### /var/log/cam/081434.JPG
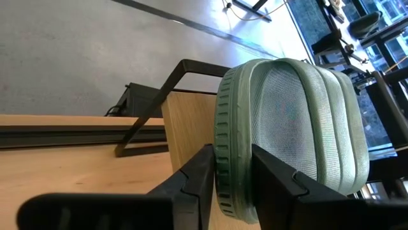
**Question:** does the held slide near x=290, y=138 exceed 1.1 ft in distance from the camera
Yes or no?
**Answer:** no

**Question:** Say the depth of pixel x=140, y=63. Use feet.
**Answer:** 4.2

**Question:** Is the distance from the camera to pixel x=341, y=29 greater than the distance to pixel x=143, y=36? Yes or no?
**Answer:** yes

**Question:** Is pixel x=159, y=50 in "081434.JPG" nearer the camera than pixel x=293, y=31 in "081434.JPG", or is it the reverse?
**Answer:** pixel x=159, y=50 in "081434.JPG"

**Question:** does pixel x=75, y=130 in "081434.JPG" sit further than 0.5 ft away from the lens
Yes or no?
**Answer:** yes

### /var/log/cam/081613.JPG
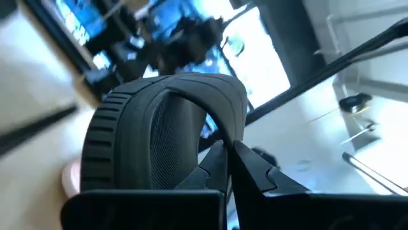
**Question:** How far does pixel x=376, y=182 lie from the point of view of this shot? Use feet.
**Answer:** 9.5

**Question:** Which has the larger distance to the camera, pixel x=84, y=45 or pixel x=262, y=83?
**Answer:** pixel x=262, y=83

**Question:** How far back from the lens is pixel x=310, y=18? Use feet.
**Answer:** 9.9

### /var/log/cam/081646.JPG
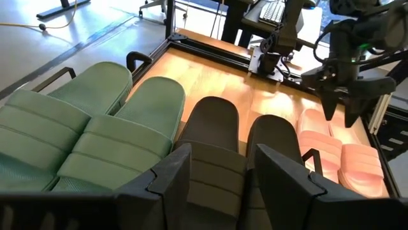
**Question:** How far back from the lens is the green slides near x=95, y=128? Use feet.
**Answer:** 0.7

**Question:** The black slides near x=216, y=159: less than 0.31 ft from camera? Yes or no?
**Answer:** no

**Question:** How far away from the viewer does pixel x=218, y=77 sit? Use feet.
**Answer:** 2.3

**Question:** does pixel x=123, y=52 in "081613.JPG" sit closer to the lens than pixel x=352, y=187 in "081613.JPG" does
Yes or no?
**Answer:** yes

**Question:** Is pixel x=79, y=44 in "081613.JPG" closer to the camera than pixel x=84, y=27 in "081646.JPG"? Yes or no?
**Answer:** yes

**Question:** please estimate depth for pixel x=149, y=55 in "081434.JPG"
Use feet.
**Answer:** 4.5

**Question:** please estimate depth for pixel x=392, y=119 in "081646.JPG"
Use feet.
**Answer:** 2.2

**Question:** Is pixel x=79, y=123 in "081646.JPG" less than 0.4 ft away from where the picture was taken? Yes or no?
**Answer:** no

